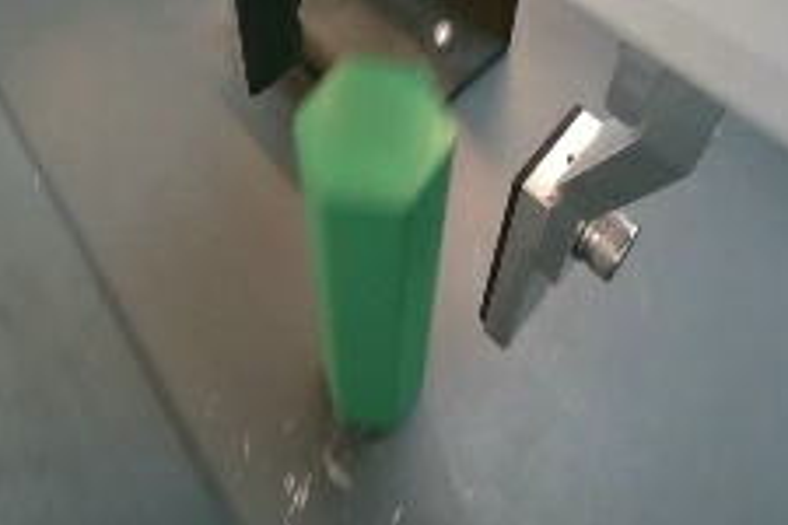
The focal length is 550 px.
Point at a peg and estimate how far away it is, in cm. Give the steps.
Position in the image: (379, 250)
Edges: (313, 245), (439, 245)
Apparent size = 439 - 313 = 126 px
Physical size: about 3.4 cm
Distance from the camera = focal length * physical size / apparent size = 550 * 3.4 / 126 = 14.8 cm
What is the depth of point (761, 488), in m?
0.193
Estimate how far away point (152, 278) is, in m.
0.242
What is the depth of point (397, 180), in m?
0.128
